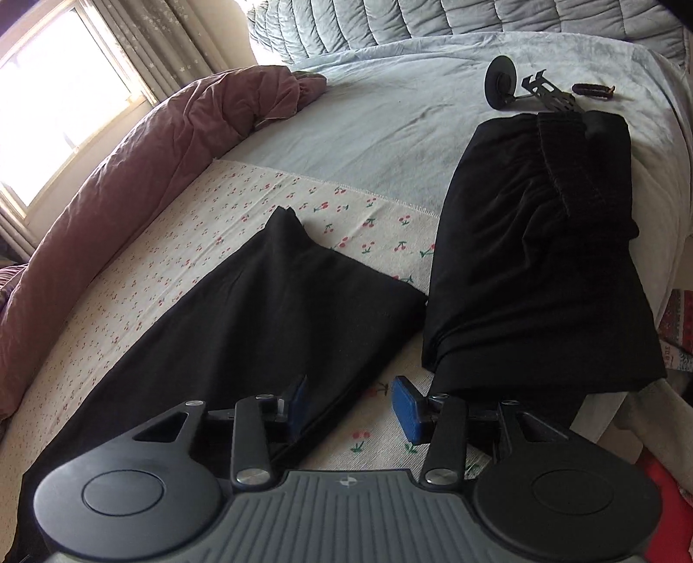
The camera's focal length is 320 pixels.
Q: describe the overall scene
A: A gripper is held over a bed with a pale sheet printed with small red cherries. Two pieces of black fabric lie on it, the right one folded into a thick bundle, and a few small items sit on a light grey cover behind them. A rolled reddish-brown cover runs along the left, near a bright window.
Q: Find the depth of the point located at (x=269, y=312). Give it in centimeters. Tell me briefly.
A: 24.2 centimeters or so.
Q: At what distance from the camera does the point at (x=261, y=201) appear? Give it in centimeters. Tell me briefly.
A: About 39.4 centimeters from the camera.
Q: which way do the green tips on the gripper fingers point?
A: The gripper tips are blue, not green, and they point up and away from the camera.
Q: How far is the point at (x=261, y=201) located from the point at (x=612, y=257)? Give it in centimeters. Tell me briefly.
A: Around 38.2 centimeters.
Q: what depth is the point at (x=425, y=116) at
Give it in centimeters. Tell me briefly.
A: Close to 37.2 centimeters.
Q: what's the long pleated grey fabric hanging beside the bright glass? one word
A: Curtain
